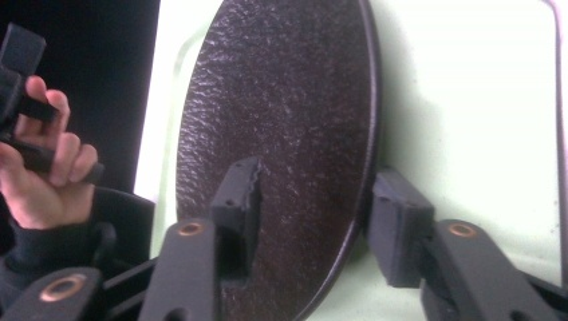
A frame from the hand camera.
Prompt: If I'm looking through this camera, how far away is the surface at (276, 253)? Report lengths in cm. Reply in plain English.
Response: In this image, the depth of the surface at (276, 253) is roughly 13.9 centimetres.

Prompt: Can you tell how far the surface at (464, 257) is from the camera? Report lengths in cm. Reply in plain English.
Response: The camera is separated from the surface at (464, 257) by 5.8 centimetres.

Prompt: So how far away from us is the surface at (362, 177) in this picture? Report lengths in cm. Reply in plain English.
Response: The depth of the surface at (362, 177) is 8.9 centimetres.

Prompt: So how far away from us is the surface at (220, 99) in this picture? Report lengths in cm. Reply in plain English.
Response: The z-distance from the camera to the surface at (220, 99) is 20.7 centimetres.

